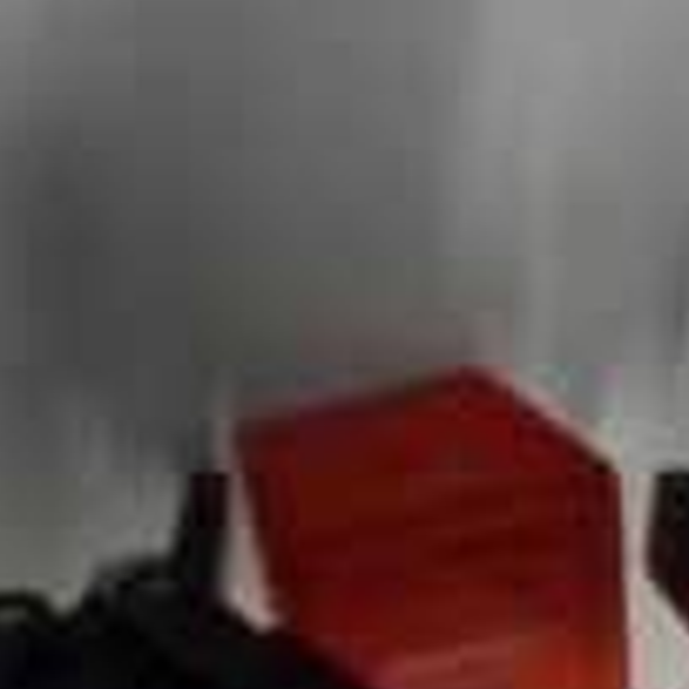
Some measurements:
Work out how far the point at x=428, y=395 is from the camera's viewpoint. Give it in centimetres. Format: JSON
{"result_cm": 16.5}
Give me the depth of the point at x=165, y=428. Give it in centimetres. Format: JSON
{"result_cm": 16.0}
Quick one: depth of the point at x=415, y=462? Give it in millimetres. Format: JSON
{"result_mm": 135}
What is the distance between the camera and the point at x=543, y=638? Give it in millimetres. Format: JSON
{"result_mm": 131}
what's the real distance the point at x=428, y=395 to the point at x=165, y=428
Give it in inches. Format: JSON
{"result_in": 2.1}
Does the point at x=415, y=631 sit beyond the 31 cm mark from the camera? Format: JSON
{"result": false}
